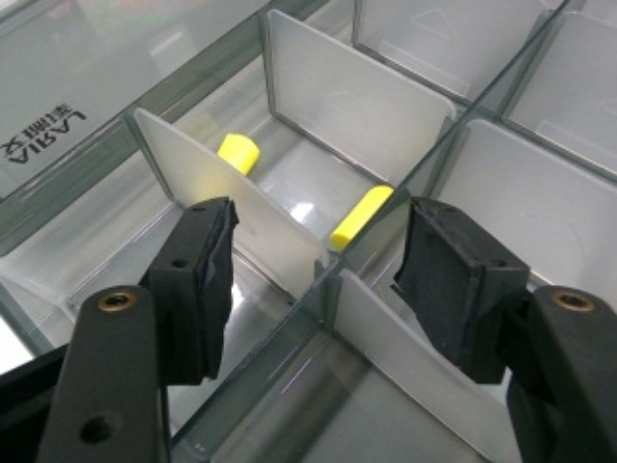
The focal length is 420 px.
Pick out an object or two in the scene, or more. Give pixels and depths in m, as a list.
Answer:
- white divider (268,226): 0.090 m

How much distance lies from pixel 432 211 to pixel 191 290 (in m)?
0.048

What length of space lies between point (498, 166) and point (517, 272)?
0.048 m

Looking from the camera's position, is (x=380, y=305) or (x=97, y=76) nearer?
(x=380, y=305)

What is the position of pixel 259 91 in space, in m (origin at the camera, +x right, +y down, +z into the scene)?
(-0.019, -0.053, 0.158)

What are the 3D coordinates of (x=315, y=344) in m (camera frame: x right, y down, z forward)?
(0.002, 0.031, 0.114)

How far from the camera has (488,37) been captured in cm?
13.3

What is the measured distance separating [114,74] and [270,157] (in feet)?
0.250

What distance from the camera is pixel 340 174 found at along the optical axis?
0.464 ft

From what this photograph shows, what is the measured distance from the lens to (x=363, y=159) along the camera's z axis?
0.137 m

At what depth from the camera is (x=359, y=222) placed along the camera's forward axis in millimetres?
115

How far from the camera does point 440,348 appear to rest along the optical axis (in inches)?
2.96

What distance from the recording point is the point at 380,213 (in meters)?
0.083

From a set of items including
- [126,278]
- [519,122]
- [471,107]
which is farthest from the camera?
[519,122]

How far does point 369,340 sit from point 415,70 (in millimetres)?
113

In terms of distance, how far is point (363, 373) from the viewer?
0.111 meters

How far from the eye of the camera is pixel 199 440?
0.240 feet

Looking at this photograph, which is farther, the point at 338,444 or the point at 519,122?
the point at 519,122
